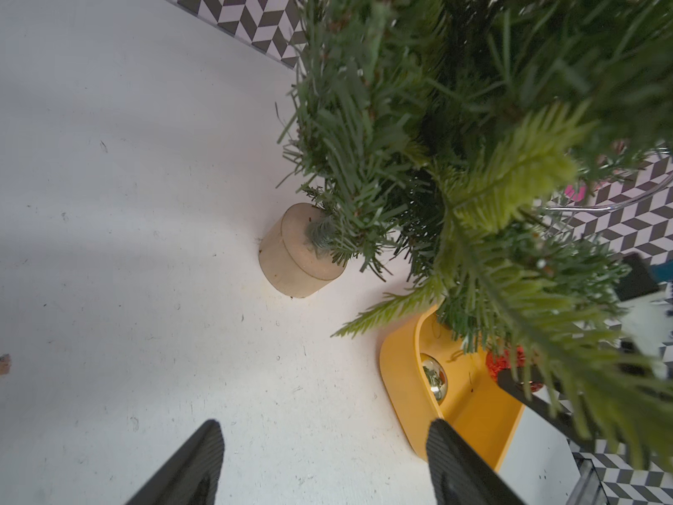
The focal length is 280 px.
How much do the fingers need to go left or right to get in line with the pale stump at (295, 253)? Report lengths in cm. Round it. Just the number. Count right as positive.

-1

What is the projected distance from the fingertips to the pale stump at (295, 253) along the approach direction? Report lengths in cm. Round it. Just the number.

17

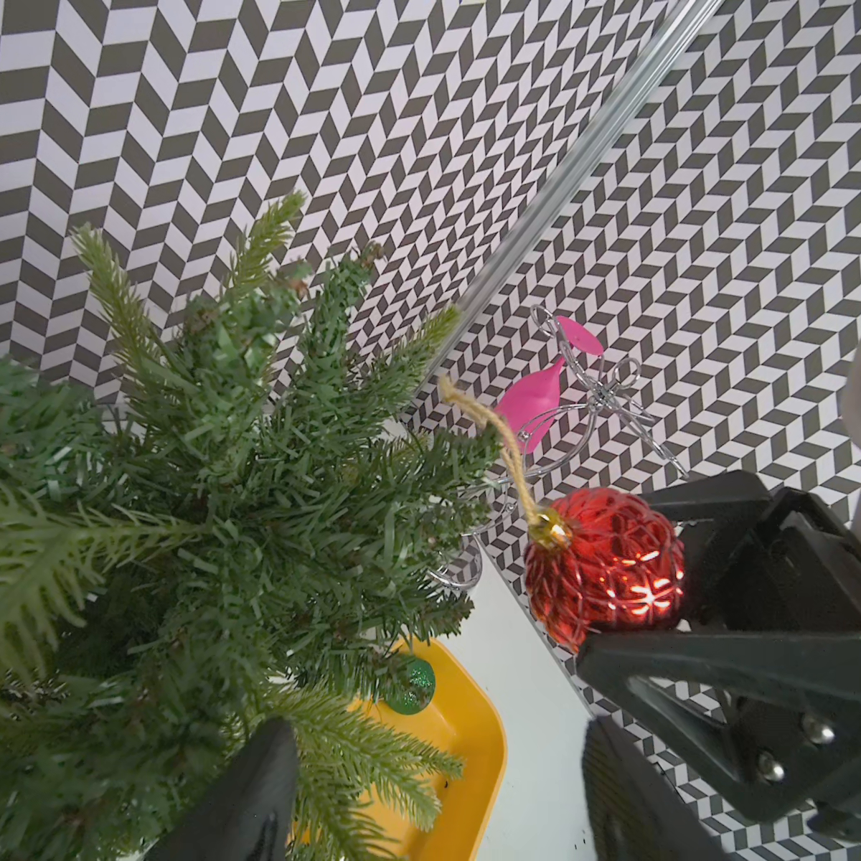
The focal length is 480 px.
How much do the fingers need to go left or right to get in line with the red patterned ornament at (610, 569)? Report lengths in cm. Round it. Just the number. Count right as positive.

+6

What is the projected distance from the fingertips to the red patterned ornament at (610, 569) along the approach direction? Report lengths in cm. Round it. Just the number.

6

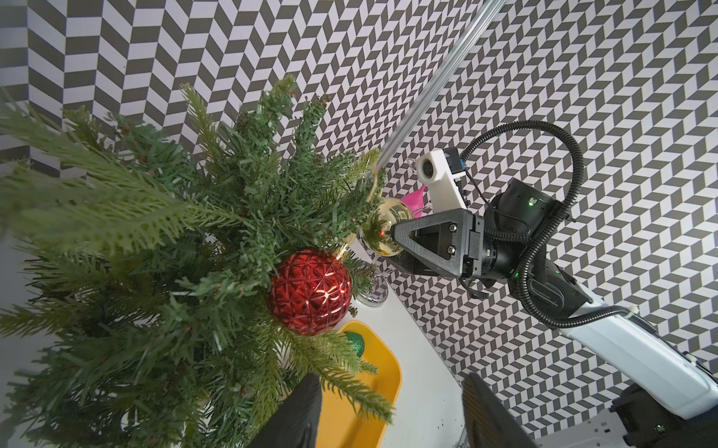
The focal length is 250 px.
What is the projected distance from the fingertips to the gold ornament at (388, 211) along the approach direction? Report lengths in cm. Round it. Just the number.

17

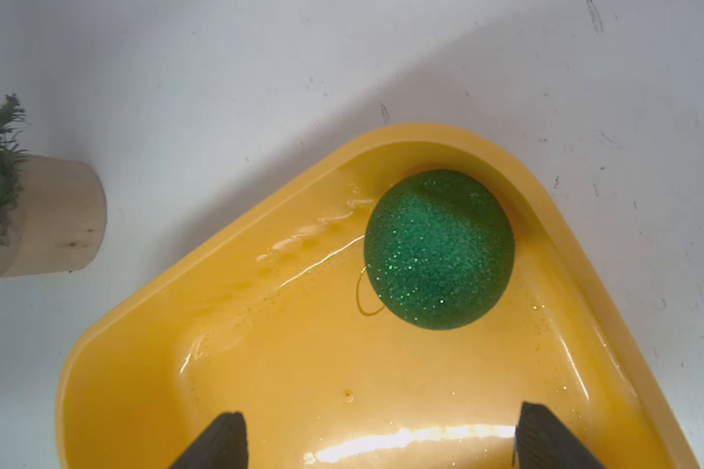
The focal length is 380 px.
What is the projected distance from the fingertips to the green glittery ornament along the approach direction? Report lengths in cm. Round it. Just the number.

5

